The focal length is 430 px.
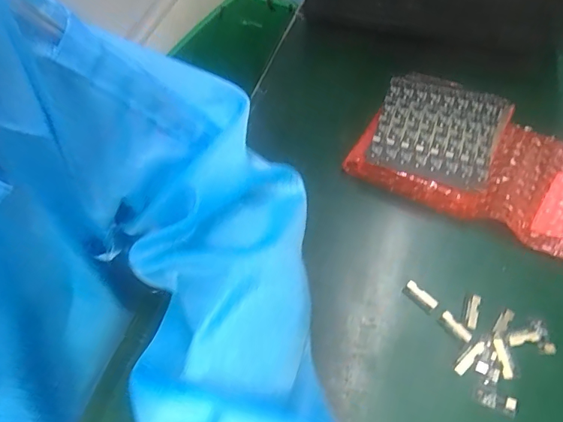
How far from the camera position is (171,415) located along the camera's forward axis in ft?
0.751

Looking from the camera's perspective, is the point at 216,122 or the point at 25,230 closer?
the point at 25,230

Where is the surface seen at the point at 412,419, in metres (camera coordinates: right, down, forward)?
(0.082, 0.130, 0.271)

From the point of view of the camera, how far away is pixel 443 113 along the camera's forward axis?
1.245 ft

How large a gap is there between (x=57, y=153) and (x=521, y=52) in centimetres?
39.8

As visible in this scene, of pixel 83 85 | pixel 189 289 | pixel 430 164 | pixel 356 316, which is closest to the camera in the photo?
pixel 83 85

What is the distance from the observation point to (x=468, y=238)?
13.30 inches

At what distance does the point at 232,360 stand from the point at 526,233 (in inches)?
9.59

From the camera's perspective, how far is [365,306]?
0.313 meters

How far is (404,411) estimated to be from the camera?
27.4cm

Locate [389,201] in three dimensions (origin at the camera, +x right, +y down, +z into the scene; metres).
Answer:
(0.091, -0.008, 0.364)

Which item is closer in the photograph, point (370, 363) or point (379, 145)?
point (370, 363)

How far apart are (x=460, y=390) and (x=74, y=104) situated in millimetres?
283

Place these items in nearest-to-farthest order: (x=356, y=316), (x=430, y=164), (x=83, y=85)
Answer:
1. (x=83, y=85)
2. (x=356, y=316)
3. (x=430, y=164)

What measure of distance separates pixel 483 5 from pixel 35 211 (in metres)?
0.386

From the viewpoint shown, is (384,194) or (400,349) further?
(384,194)

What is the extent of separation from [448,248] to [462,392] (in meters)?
0.104

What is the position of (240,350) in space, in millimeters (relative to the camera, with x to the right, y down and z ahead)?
(-22, 76, 236)

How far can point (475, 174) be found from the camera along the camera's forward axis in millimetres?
342

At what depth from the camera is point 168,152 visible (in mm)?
252

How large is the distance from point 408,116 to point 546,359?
0.704ft

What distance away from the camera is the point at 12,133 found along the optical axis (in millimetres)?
200

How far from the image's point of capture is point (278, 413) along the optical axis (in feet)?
0.694
